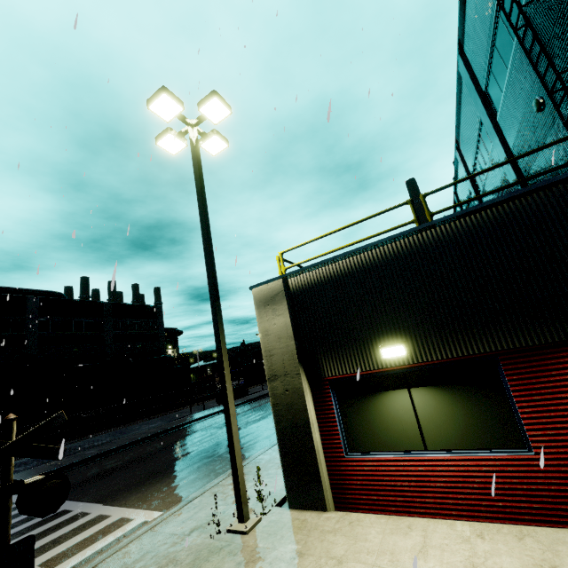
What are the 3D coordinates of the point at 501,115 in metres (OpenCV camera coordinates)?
(8.71, -6.73, 11.36)

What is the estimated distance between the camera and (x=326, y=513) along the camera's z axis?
5555mm

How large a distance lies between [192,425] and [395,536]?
19.5 m

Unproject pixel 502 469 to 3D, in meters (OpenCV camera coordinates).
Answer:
(3.49, 2.95, 4.54)

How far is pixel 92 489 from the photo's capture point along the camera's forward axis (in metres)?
10.7

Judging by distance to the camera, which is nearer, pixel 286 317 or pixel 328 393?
pixel 328 393

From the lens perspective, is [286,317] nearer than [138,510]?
Yes

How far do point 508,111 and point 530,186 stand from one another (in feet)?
29.4

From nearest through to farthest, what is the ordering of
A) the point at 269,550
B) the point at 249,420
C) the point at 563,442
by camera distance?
the point at 563,442, the point at 269,550, the point at 249,420

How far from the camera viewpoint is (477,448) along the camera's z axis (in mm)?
4824

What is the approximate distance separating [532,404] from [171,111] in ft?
32.6

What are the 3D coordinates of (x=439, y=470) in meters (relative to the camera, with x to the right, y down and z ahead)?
(2.71, 3.25, 4.95)

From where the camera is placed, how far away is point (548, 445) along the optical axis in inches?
170

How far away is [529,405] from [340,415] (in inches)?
126

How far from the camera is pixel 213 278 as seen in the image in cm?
693

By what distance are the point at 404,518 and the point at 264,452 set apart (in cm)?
626

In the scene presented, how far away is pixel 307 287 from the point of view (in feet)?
21.9

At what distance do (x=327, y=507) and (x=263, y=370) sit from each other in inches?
1314

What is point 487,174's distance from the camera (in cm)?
1569

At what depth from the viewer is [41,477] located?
3279mm

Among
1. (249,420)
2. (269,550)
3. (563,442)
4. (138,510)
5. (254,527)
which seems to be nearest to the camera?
(563,442)

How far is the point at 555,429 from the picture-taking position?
4.29 meters

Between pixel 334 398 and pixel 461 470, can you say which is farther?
pixel 334 398
